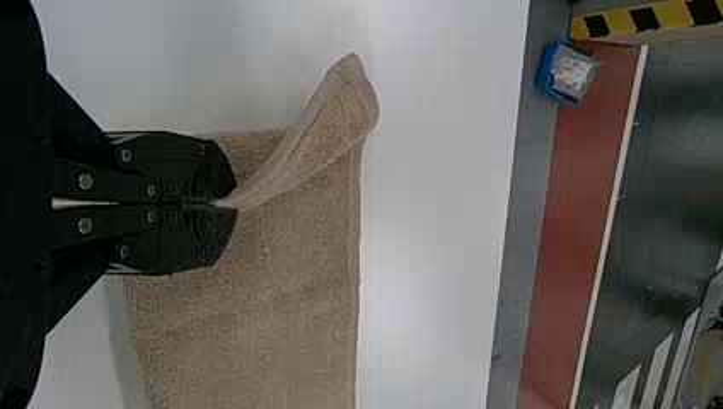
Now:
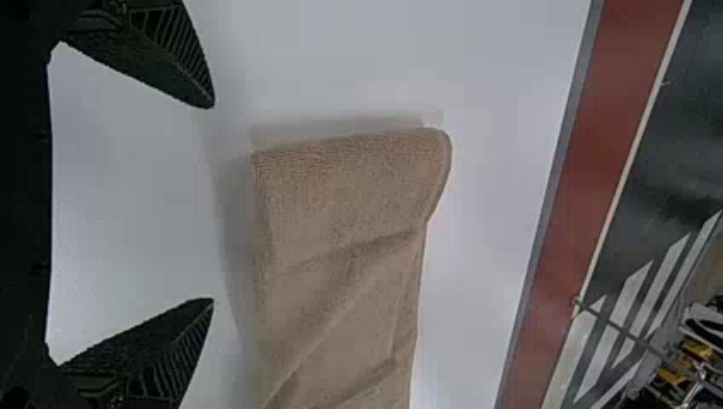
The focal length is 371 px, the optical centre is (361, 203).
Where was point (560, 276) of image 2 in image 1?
[546, 388]
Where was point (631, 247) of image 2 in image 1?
[616, 351]
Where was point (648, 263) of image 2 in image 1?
[637, 367]
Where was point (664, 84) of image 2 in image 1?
[620, 198]
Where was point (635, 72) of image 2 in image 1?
[592, 188]
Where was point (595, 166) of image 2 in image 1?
[568, 274]
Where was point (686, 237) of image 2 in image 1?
[670, 337]
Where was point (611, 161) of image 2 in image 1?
[582, 268]
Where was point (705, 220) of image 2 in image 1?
[686, 318]
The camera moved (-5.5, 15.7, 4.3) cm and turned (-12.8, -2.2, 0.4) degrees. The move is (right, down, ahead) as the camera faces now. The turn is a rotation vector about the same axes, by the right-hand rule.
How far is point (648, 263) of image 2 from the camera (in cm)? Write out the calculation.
In image 1: (637, 367)
Lens distortion: small
Corrected for the turn = (637, 367) rotated by (12.8, 2.2, -0.4) degrees = (640, 277)
Disparity in y = 277 - 263 = 14 px
Pixels from centre = 277 - 203 = 74 px
Depth = (focal length * move down - pixels from centre * move ahead) / disparity = (371 * 15.7 - 74 * 4.3) / 14 = (5824.7 - 318.2) / 14 = 5506.5 / 14 = 393.3 cm
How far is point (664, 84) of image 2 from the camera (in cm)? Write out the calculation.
In image 1: (620, 198)
Lens distortion: small
Corrected for the turn = (620, 198) rotated by (12.8, 2.2, -0.4) degrees = (650, 110)
Disparity in y = 110 - 84 = 26 px
Pixels from centre = 110 - 203 = -93 px
Depth = (focal length * move down - pixels from centre * move ahead) / disparity = (371 * 15.7 - (-93) * 4.3) / 26 = (5824.7 - (-399.9)) / 26 = 6224.6 / 26 = 239.4 cm
